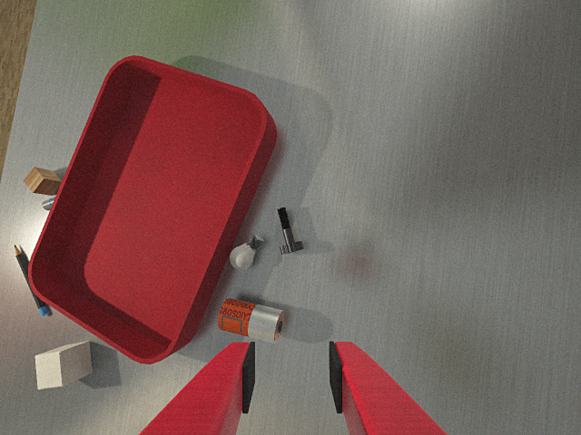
**Say how the jaws should travel, in their own frame, to arrive at the cube at (63, 365). (in centimeters)**
left by 25.9 cm / down by 11.4 cm / forward by 22.4 cm

**Side of the tray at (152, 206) with respect to the end effector: left or right?**
left

**what's the in-plane offset to the block at (43, 181) from the tool tip's line
(in centimeters)**
left by 32.2 cm / up by 10.1 cm

**Which is in closer range of the fingertips, the point at (135, 106) or the battery at (251, 320)?**
the battery at (251, 320)

**Tell me the along-axis distance from the gripper's tips to the bulb. (in centimeters)**
about 20.0 cm

